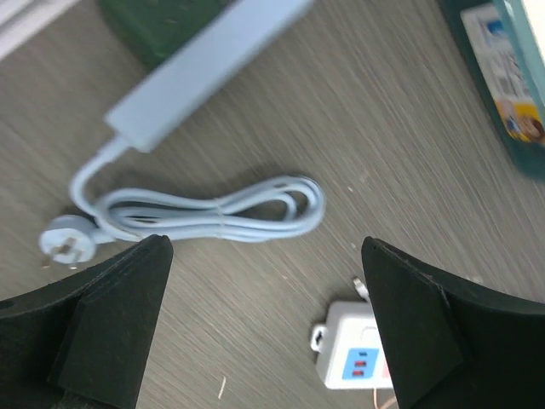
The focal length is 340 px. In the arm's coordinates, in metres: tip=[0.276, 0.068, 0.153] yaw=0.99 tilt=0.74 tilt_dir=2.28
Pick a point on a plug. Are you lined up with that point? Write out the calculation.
Plug: at (66, 242)
Where the gripper would land, going straight down: (230, 204)
Offset right in the image ≈ -0.118 m
Offset up in the image ≈ -0.024 m
Image right, in the arm's axes = (cos(yaw), sin(yaw)) = (cos(0.99), sin(0.99)) = (0.549, 0.836)
Image up, in the arm's axes = (-sin(yaw), cos(yaw)) = (-0.836, 0.549)
Move = offset right × image right + offset up × image up = -0.118 × (0.549, 0.836) + (-0.024) × (-0.836, 0.549) = (-0.045, -0.112) m
New position = tip + move = (0.276, 0.068) + (-0.045, -0.112) = (0.231, -0.044) m
Length of the move = √((-0.045)² + (-0.112)²) = 0.121 m
Lined up (within 0.02 m)? 0.121 ≥ 0.02, so no
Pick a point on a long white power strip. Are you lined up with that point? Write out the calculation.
Long white power strip: at (131, 215)
Where the gripper would land, going straight down: (230, 204)
Offset right in the image ≈ -0.072 m
Offset up in the image ≈ -0.004 m
Image right, in the arm's axes = (cos(yaw), sin(yaw)) = (cos(0.99), sin(0.99)) = (0.549, 0.836)
Image up, in the arm's axes = (-sin(yaw), cos(yaw)) = (-0.836, 0.549)
Move = offset right × image right + offset up × image up = -0.072 × (0.549, 0.836) + (-0.004) × (-0.836, 0.549) = (-0.036, -0.062) m
New position = tip + move = (0.276, 0.068) + (-0.036, -0.062) = (0.240, 0.006) m
Length of the move = √((-0.036)² + (-0.062)²) = 0.072 m
Lined up (within 0.02 m)? 0.072 ≥ 0.02, so no
